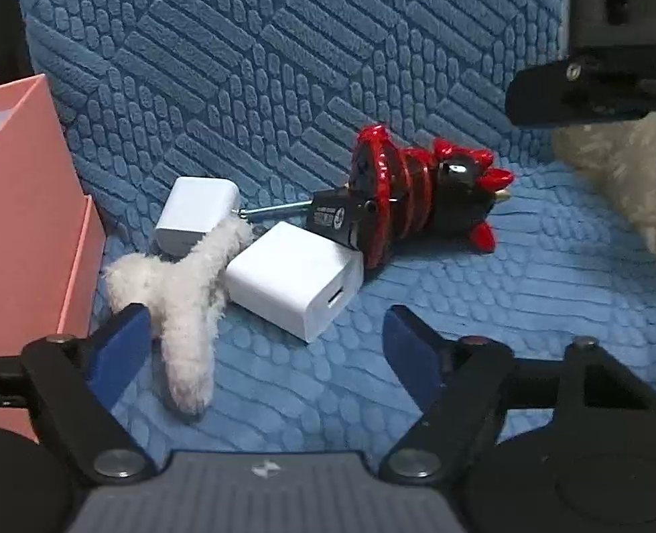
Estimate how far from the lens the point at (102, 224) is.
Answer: Approx. 0.307 m
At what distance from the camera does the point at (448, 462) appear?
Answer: Approx. 0.068 m
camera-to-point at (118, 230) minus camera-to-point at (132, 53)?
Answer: Approx. 0.045 m
